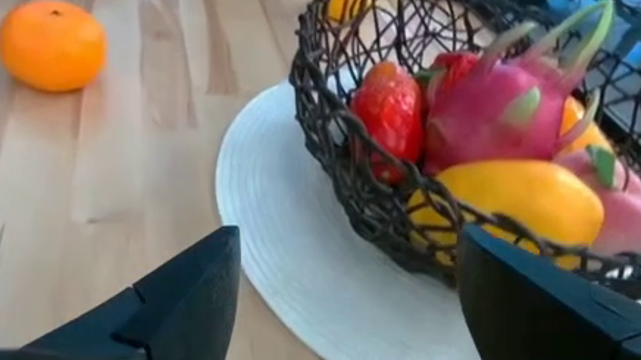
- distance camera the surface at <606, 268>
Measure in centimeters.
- Maybe 22.5 centimeters.
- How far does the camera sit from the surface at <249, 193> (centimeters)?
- Looks like 33.2 centimeters.
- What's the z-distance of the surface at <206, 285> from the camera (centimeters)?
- It's about 8.0 centimeters away.
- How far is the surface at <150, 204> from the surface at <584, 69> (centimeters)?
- Looks like 31.6 centimeters.
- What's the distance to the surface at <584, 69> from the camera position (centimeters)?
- Its depth is about 34.5 centimeters.
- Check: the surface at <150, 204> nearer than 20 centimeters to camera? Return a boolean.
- False
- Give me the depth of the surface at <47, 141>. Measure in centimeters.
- Maybe 32.8 centimeters.
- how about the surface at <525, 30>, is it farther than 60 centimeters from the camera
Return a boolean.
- False
